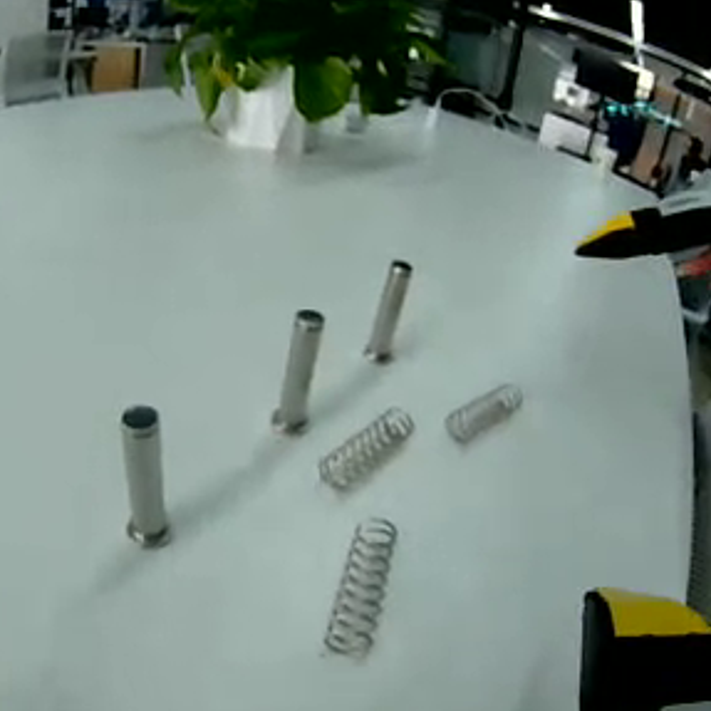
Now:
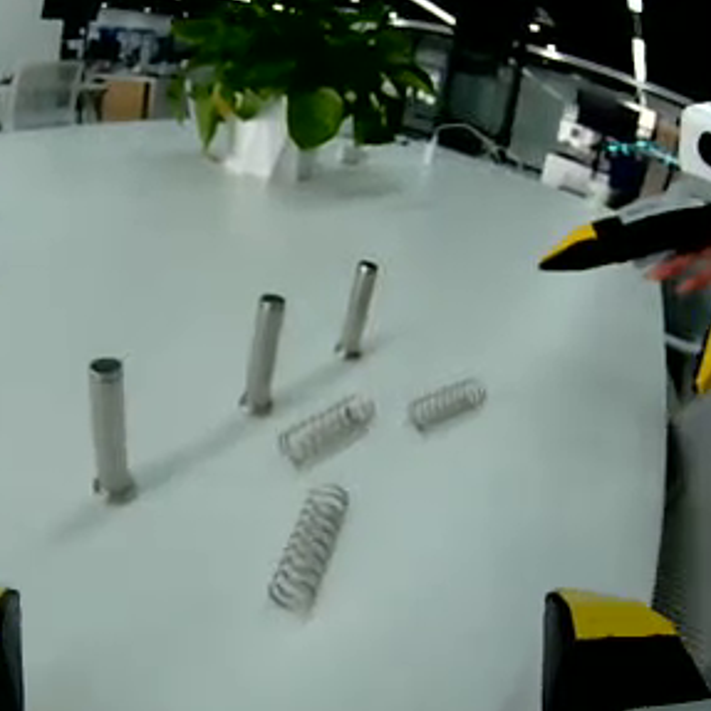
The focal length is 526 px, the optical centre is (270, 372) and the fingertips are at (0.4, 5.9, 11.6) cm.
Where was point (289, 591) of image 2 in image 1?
[345, 639]
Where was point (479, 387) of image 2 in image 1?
[515, 392]
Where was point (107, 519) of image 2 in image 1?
[146, 565]
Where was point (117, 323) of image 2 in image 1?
[129, 326]
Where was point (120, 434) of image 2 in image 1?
[156, 483]
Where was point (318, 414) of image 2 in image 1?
[357, 433]
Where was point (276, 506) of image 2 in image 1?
[320, 540]
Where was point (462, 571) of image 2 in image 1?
[509, 599]
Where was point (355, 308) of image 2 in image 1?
[386, 310]
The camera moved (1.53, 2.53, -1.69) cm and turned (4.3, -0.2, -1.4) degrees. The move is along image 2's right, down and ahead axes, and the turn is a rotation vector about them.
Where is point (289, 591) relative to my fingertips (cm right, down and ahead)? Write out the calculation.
Match in image 1: (345, 639)
Lens distortion: too large to triangulate
Estimated depth ≈ 16.8 cm
Right of the camera ≈ 0.6 cm
Down from the camera ≈ 7.5 cm
Offset = (right, down, depth) - fingertips = (0.6, 7.5, 16.8) - (0.4, 5.9, 11.6) = (0.2, 1.6, 5.2) cm
Between the fingers? no
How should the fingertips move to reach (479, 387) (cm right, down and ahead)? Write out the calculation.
Match in image 1: (515, 392)
Lens distortion: large, but it mostly cancels out here
Corrected for the turn = (515, 392) rotated by (-4.3, 0.2, 1.4) degrees = (518, 438)
Shift in y = 438 - 387 = 51 px
Pixels from centre = 438 - 372 = 66 px
Depth = (focal length * move down - pixels from centre * move ahead) / shift = (526 * 2.53 - 66 * (-1.69)) / 51 = (1330.78 - (-111.54)) / 51 = 1442.32 / 51 = 28.3 cm
Right of the camera ≈ 11.8 cm
Down from the camera ≈ 0.9 cm
Offset = (right, down, depth) - fingertips = (11.8, 0.9, 28.3) - (0.4, 5.9, 11.6) = (11.4, -5.0, 16.7) cm
Between the fingers? no
